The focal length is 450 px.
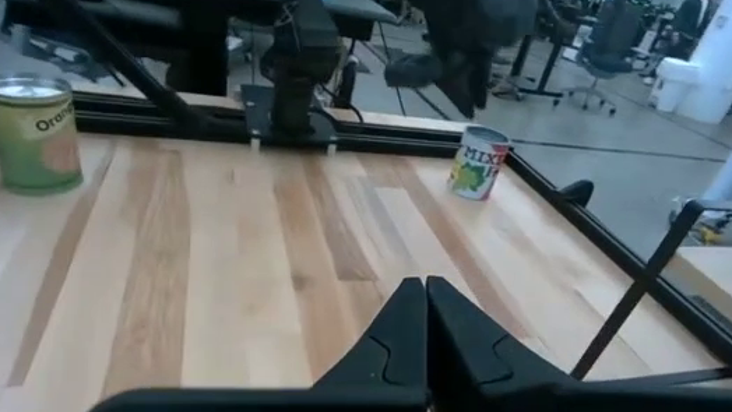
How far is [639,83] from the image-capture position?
16.522 feet

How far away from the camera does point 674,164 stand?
3955 millimetres

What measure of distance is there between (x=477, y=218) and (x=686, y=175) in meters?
4.095

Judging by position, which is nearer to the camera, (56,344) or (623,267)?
(56,344)

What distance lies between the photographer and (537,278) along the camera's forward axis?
49.1 cm

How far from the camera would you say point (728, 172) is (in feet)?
9.609

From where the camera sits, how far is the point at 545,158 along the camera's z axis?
11.383 feet

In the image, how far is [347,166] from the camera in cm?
64.1

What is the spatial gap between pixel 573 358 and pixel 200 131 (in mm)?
523

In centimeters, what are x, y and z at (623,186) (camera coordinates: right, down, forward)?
(190.7, -14.3, 330.9)

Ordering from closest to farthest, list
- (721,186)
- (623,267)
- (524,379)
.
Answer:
1. (524,379)
2. (623,267)
3. (721,186)

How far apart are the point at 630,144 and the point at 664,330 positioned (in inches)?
171.33

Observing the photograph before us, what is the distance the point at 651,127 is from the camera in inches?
188.08

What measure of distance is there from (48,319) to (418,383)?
0.359 meters

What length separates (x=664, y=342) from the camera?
0.436 m

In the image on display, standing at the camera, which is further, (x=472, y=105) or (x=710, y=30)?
(x=710, y=30)

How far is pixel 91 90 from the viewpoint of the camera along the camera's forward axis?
2.174 feet

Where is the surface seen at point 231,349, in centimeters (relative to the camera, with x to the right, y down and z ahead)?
(-9.9, 10.6, 33.1)

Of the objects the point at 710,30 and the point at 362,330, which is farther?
the point at 710,30

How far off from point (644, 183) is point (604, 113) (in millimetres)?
1713

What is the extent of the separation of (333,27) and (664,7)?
17.213 feet

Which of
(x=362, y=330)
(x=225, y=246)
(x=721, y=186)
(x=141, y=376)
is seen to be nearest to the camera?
(x=141, y=376)

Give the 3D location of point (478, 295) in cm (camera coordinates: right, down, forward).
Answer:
(11.1, 8.9, 44.4)
